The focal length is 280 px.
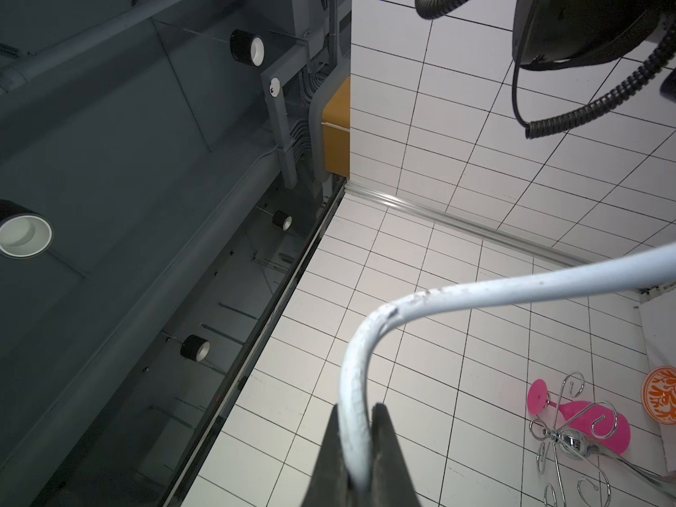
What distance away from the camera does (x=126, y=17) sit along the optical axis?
1.072 metres

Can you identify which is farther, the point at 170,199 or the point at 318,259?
the point at 170,199

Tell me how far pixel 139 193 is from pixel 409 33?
195.7cm

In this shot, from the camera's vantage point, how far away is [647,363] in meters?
0.651

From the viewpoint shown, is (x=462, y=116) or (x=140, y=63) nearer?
(x=462, y=116)

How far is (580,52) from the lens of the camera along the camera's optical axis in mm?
182

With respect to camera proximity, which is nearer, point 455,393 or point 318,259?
point 455,393

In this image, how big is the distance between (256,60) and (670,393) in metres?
1.920

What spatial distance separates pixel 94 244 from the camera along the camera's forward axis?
5.874 ft

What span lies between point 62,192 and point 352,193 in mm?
1580

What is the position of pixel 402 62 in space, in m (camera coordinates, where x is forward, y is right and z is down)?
(0.579, 0.134, -0.366)

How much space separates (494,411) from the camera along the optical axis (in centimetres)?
61.5

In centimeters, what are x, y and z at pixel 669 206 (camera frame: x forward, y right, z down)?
(58.0, 73.3, -9.7)

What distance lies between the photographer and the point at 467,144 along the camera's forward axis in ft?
2.160

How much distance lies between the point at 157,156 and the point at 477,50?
1.995 meters

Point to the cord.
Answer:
[508,281]

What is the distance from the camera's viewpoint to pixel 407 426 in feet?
1.997

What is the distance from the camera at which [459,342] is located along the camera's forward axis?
2.254ft
